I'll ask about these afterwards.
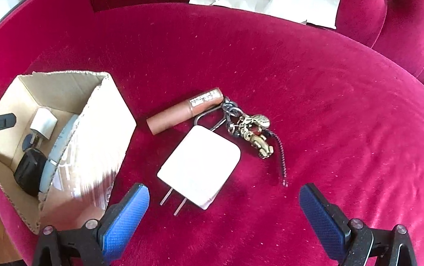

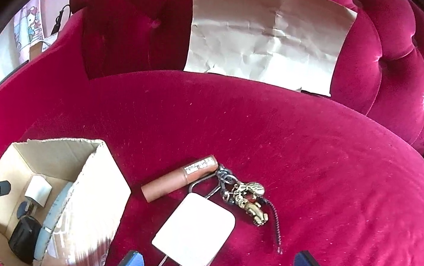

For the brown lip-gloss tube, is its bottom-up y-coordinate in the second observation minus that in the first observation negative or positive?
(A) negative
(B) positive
A
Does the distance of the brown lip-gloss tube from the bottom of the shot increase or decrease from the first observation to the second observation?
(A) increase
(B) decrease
B
